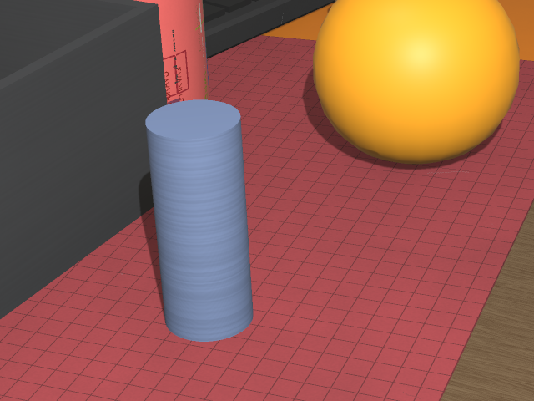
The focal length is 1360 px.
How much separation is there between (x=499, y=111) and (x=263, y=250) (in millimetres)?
105

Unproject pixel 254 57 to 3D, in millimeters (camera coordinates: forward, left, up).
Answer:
(638, 6, 67)

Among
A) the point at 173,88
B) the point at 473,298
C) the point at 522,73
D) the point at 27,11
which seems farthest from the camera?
the point at 522,73

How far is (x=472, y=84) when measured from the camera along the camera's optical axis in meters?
0.49

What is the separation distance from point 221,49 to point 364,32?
0.528 feet

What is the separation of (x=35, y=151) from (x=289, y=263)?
9.4 cm

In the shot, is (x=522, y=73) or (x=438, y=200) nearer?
(x=438, y=200)

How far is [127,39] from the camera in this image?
47.3 cm

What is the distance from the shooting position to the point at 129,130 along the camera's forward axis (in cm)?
48.5

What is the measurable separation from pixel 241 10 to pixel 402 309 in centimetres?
25.9

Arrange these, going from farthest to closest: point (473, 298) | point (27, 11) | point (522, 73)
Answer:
point (522, 73) → point (27, 11) → point (473, 298)

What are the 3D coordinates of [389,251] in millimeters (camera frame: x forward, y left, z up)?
(470, -42, -17)

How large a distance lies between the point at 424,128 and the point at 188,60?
11.4 cm

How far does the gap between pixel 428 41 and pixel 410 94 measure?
0.78 inches

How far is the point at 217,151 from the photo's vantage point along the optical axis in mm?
397

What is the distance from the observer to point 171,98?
555 millimetres

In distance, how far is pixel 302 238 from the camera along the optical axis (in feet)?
1.58

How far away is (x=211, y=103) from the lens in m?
0.41

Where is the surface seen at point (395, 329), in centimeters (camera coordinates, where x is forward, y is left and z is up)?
(42.6, -4.0, -4.1)

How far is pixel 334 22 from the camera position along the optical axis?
1.657ft

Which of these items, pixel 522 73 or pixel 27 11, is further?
pixel 522 73

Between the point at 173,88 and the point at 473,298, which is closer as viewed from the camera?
the point at 473,298

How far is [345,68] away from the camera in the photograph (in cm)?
49.6
